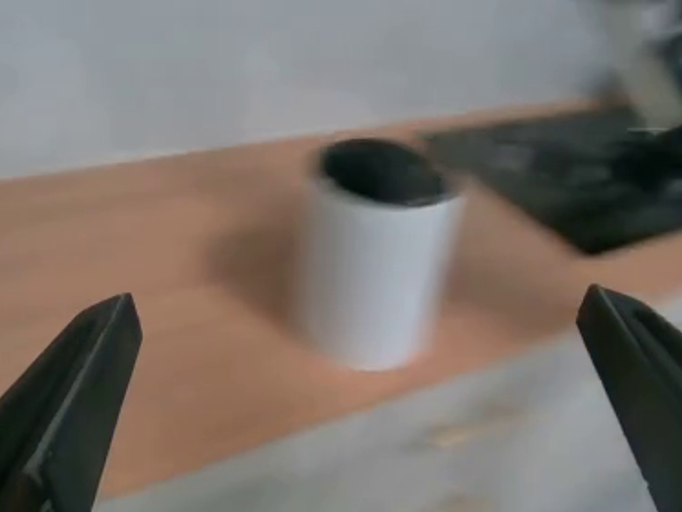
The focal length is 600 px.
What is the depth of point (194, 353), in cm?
62.1
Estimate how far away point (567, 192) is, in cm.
100.5
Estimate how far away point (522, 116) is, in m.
1.23
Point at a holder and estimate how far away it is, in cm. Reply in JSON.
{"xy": [372, 256], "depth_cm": 53.7}
